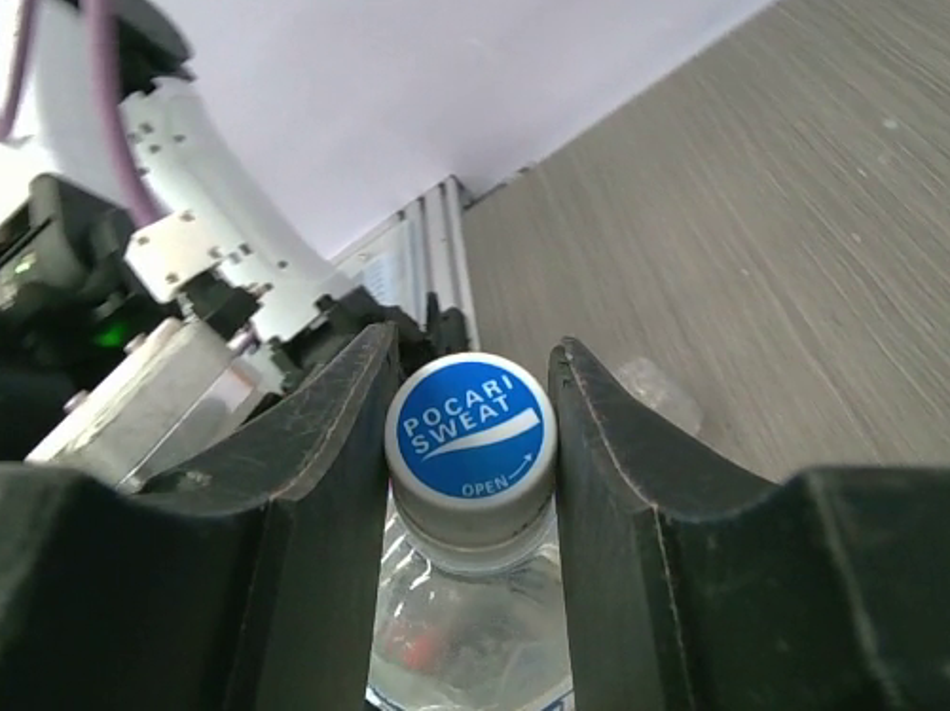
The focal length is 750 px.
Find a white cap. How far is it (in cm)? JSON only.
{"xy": [473, 418], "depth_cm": 11.9}
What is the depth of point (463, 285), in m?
0.695
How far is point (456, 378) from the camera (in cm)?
12.4
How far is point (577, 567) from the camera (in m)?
0.103
